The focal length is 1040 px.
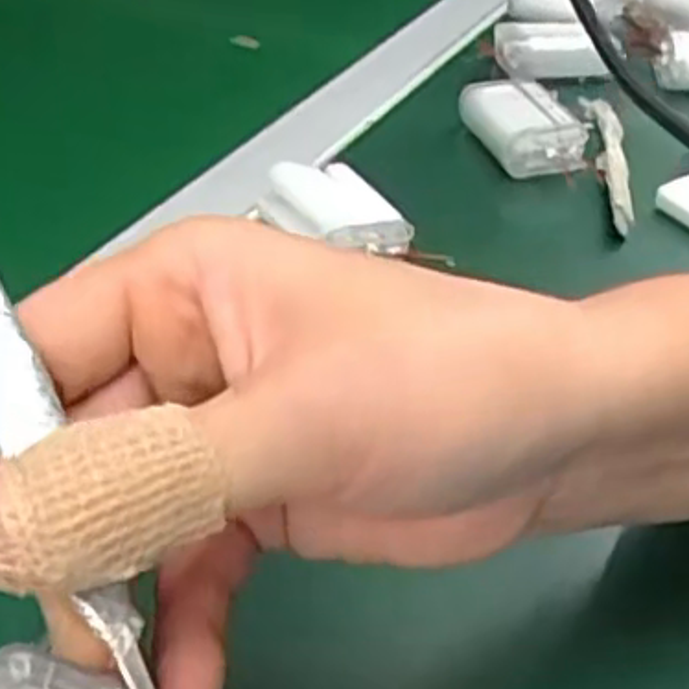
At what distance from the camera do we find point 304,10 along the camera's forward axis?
3.244ft

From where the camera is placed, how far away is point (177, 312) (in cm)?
18.6

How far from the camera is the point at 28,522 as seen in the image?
0.489 ft

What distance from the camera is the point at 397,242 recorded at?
39.2 centimetres

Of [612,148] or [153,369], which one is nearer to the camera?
[153,369]

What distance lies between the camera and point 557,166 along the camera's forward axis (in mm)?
465

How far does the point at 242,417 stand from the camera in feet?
0.527

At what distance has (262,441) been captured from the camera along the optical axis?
0.523 ft

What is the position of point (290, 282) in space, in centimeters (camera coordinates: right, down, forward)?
(-1.0, -1.1, 18.4)

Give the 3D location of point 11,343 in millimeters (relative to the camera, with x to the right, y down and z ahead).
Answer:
(-55, 0, 175)

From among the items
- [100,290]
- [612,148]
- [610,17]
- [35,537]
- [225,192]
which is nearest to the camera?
[35,537]

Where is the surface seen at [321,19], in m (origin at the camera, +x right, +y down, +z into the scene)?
(-0.022, -0.315, 1.010)

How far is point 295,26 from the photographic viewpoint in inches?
40.18

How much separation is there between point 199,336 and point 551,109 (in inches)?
13.02

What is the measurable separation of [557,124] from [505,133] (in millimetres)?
24

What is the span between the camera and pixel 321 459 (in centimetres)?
16.3

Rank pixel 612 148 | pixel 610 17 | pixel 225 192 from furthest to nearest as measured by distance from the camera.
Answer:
1. pixel 610 17
2. pixel 612 148
3. pixel 225 192

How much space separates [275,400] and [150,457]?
0.021 meters

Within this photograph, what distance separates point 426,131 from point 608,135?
0.287ft

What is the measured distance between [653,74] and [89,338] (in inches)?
17.89

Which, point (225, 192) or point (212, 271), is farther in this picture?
point (225, 192)

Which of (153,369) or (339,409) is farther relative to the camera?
(153,369)
